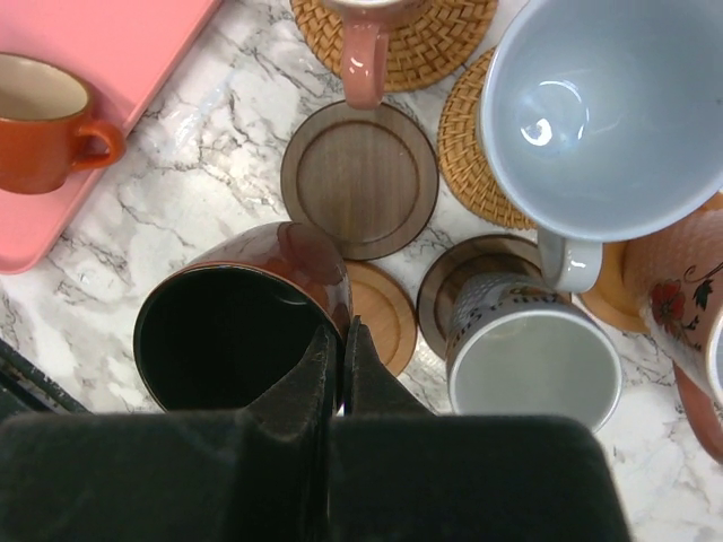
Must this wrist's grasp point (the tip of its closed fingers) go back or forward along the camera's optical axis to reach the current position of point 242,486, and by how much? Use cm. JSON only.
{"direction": "back", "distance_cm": 11.1}

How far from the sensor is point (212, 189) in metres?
0.266

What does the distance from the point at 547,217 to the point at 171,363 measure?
0.447 feet

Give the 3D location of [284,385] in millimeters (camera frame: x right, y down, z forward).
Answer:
(-17, 23, 92)

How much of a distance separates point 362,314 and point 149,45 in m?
0.193

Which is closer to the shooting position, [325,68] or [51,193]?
[325,68]

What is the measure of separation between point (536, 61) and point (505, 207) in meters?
0.088

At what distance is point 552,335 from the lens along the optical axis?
0.664ft

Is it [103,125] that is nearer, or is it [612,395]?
[612,395]

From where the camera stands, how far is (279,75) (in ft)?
0.797

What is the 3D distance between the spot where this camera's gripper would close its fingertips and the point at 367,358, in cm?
4.1

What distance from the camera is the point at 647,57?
159 millimetres

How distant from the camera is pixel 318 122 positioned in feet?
0.793

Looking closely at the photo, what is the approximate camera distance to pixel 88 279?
29.3 cm

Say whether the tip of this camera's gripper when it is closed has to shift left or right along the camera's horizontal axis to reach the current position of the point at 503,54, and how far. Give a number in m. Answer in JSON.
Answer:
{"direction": "right", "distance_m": 0.049}

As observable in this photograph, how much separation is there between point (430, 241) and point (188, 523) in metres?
0.241

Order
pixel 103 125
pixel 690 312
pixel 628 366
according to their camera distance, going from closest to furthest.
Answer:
1. pixel 690 312
2. pixel 103 125
3. pixel 628 366

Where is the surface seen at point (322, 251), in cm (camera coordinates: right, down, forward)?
(-1.6, -0.8, 16.8)

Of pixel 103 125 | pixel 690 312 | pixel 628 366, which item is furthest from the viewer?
pixel 628 366

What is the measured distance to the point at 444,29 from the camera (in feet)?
0.730

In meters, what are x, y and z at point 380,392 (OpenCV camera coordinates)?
(0.003, 0.023, 0.087)

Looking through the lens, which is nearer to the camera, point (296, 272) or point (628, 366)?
point (296, 272)

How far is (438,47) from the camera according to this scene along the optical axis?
0.739ft

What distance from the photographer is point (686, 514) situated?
11.79 inches

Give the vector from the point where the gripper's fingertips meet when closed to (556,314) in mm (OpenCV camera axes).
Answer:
(80, -4, 20)

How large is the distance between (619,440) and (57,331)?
1.280ft

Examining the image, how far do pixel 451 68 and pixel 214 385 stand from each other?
7.46 inches
